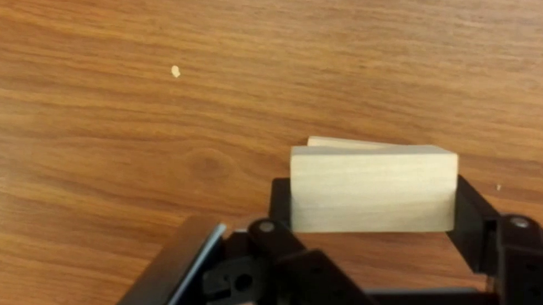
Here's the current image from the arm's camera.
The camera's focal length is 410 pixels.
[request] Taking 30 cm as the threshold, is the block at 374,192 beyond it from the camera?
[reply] no
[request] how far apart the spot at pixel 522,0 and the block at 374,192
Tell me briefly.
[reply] ~11.6 cm
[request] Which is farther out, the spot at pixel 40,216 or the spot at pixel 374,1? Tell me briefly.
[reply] My answer is the spot at pixel 40,216.
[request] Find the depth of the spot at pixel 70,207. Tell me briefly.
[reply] 22.5 cm, roughly.
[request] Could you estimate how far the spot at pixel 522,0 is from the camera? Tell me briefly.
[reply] About 17.6 cm from the camera.
